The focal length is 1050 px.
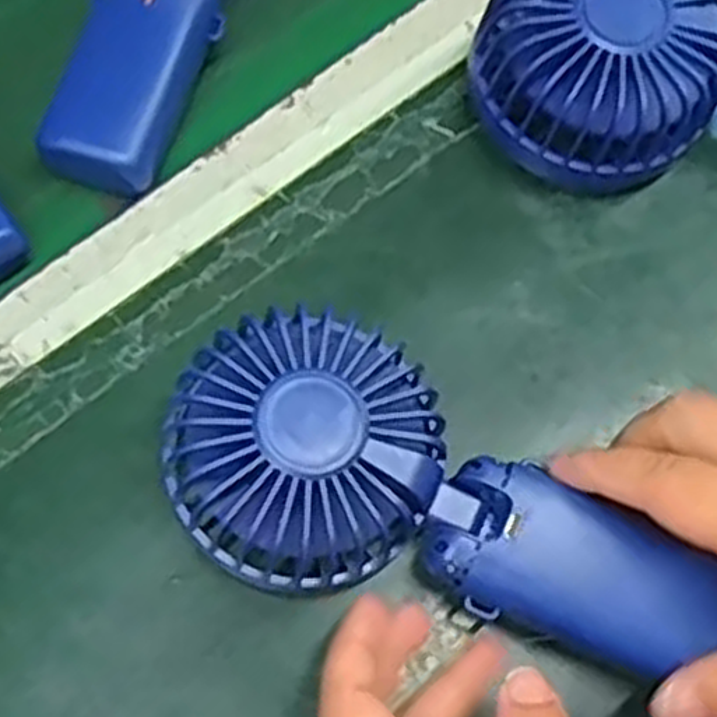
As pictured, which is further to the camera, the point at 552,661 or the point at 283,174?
the point at 283,174

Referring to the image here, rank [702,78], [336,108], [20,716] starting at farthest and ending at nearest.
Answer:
[336,108] → [702,78] → [20,716]

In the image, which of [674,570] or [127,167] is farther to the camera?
[127,167]

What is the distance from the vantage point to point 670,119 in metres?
0.363

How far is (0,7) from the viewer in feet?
1.385

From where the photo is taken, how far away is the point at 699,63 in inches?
14.35

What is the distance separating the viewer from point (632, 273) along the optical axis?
1.259 ft

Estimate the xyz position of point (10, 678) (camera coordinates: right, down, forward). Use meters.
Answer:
(-0.110, 0.101, 0.319)

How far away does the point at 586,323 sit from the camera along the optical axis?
375mm

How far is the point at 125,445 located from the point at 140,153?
108 mm

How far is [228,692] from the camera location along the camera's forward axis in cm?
32.6

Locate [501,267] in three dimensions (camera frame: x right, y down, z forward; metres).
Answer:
(0.051, -0.032, 0.380)

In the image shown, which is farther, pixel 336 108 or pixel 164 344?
pixel 336 108

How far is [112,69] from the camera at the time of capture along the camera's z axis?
1.279ft

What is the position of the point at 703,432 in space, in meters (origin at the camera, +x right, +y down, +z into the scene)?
(0.102, 0.022, 0.314)

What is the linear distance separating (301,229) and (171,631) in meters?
0.149

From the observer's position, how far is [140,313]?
1.205ft

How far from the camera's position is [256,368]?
1.032 feet

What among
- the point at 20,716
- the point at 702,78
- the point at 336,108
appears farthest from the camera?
the point at 336,108

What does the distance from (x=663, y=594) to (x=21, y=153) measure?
0.923 ft

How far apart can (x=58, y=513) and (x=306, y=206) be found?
14.1 centimetres

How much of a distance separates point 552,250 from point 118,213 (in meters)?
0.162

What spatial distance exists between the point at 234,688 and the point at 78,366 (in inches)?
4.80
